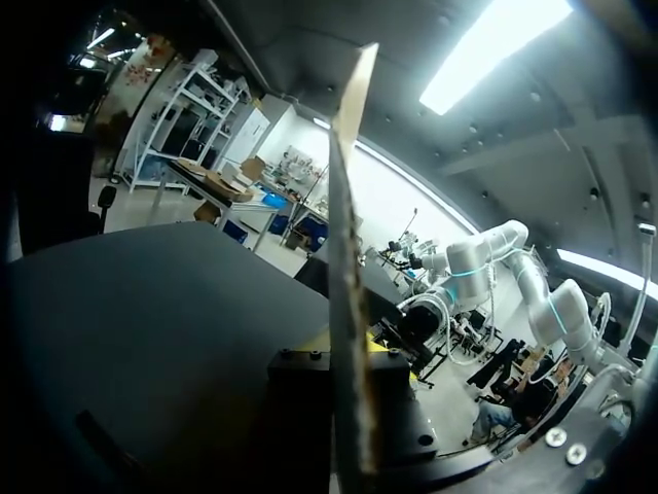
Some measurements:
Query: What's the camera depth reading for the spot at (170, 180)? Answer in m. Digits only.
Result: 2.21
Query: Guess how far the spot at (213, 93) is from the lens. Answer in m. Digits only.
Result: 1.97
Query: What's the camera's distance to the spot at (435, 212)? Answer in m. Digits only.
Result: 4.80
